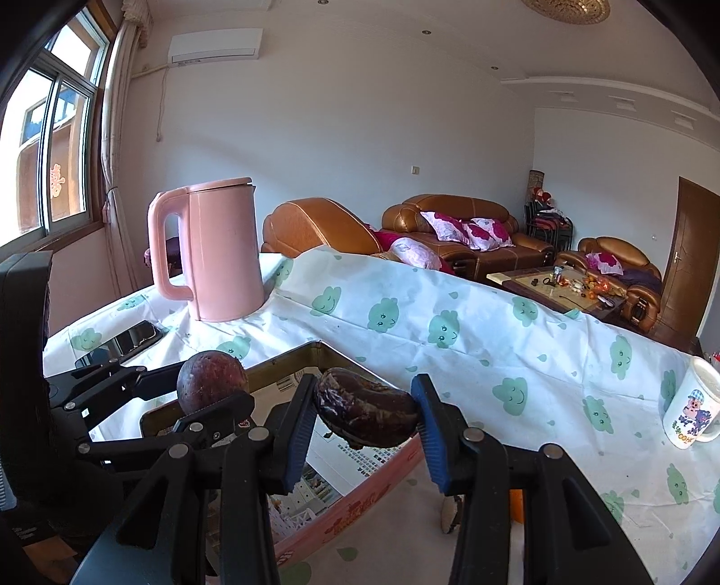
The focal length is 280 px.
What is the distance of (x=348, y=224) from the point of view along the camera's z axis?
51.71 inches

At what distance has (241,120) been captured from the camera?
67.54 inches

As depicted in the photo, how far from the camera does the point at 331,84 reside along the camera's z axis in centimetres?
190.1

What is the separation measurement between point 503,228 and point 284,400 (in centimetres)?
324.9

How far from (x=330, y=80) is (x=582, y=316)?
2706 mm

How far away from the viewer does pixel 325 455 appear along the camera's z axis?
0.673 feet

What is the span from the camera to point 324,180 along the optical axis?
2.295m

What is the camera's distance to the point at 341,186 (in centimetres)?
239.7

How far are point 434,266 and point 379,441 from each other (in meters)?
1.415

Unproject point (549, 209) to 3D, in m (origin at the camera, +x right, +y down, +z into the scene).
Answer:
(2.690, -1.453, 3.138)

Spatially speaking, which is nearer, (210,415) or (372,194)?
(210,415)

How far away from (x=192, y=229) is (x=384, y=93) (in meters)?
2.784

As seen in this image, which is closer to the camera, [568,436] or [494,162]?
[568,436]

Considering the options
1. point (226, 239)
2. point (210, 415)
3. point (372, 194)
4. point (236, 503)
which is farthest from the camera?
point (372, 194)

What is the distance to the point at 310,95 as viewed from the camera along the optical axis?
187.0 centimetres

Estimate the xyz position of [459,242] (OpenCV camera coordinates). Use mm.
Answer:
(854, -597, 2302)

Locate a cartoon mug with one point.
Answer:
(691,412)

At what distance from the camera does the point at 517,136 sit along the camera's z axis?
122.63 inches
